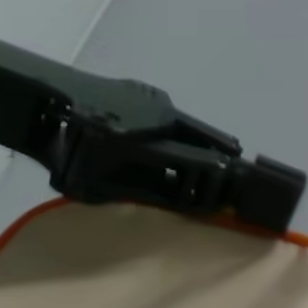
The distance between the lens and point <200, 148> is 263 millimetres.
Point <247, 173> and point <151, 30> differ in depth, and the closer of them is point <247, 173>.
The estimated distance from point <200, 148> to point <285, 82> is 470 millimetres.
Judging by eye, point <135, 159> is 241 millimetres from the camera.
